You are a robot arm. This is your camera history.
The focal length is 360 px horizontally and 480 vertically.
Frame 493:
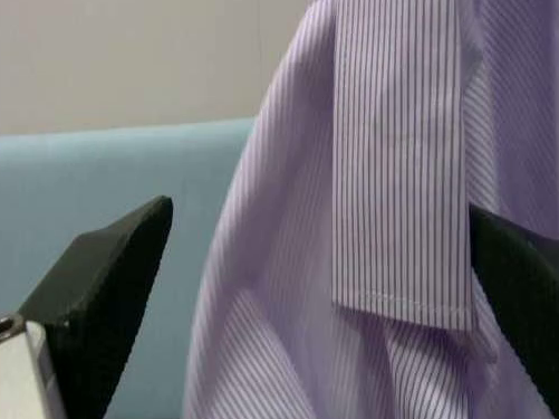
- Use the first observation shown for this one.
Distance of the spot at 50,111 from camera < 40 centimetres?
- no
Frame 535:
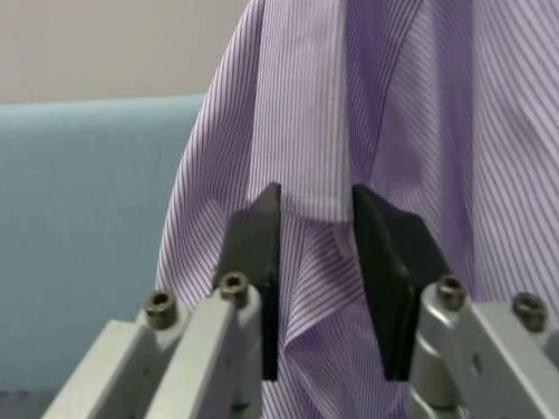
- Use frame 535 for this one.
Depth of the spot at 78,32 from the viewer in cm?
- 69.1 centimetres
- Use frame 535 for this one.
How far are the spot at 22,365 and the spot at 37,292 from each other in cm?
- 10.2 centimetres
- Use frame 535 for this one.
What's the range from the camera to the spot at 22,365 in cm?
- 61.6 centimetres
